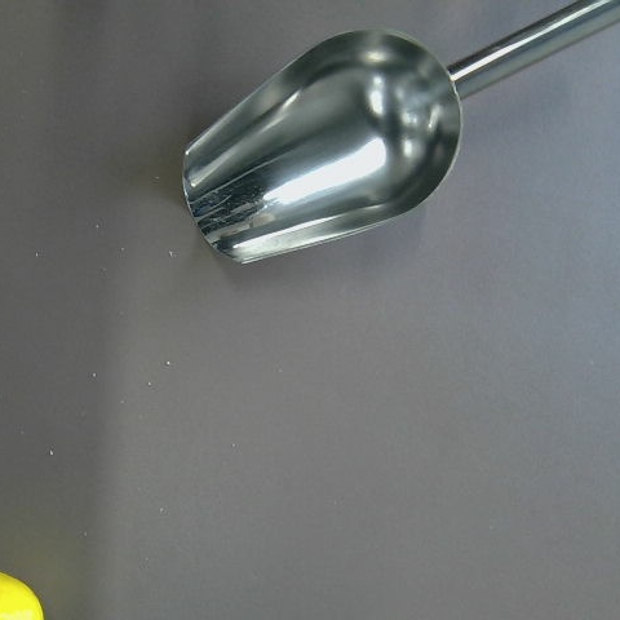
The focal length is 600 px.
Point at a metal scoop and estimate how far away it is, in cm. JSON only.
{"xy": [327, 142], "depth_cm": 31.8}
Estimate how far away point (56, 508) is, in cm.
34.9
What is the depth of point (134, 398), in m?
0.347
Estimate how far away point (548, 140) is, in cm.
34.9
